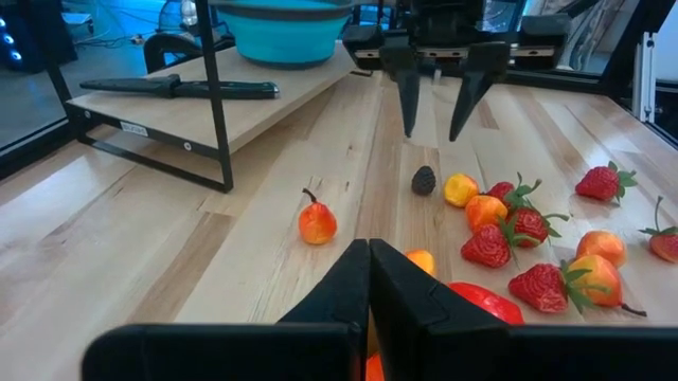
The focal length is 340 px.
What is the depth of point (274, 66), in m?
0.463
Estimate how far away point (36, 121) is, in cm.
211.1
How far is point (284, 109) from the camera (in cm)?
37.3
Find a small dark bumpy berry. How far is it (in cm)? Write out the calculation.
Position in the image: (425, 181)
Edges: (418, 194), (430, 168)
Apparent span = √((430 - 418)² + (194 - 168)²) = 29 px
Real span ≈ 2.8 cm
Depth = focal length × real span / apparent span = 340 × 2.8 / 29 = 32.8 cm
